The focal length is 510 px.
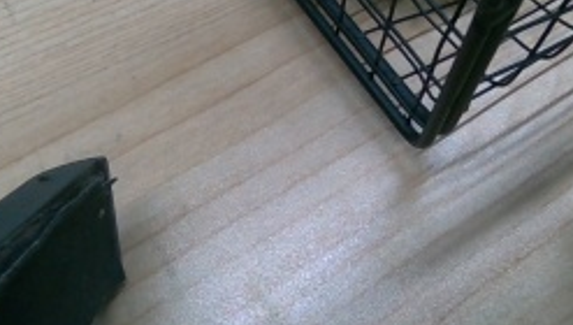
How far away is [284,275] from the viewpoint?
98 millimetres

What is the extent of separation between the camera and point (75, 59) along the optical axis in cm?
12.3

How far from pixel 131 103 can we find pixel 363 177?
55 mm

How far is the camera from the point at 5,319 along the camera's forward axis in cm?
6.0

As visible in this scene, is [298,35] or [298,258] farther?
[298,35]

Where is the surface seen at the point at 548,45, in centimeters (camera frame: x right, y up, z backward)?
(6.3, 2.8, -11.8)

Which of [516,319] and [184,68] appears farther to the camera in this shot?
[184,68]

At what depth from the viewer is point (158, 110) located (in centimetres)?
11.5

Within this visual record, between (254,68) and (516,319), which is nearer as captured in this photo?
(516,319)

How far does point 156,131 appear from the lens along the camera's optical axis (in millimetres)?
113

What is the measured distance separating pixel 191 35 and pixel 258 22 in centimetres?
1.7

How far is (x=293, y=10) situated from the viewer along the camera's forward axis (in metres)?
0.126

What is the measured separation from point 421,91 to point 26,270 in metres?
0.078

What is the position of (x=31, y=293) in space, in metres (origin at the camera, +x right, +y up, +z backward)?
(-0.032, -0.016, -0.064)

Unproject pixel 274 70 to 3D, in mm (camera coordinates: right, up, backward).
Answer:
(-3, 22, -119)

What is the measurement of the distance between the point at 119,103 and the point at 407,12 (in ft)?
0.239

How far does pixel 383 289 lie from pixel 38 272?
6.0cm

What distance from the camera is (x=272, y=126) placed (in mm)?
112

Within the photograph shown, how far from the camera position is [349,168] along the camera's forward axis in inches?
4.22

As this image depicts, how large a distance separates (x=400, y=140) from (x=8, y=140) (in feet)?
0.284

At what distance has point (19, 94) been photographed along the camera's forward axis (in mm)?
119
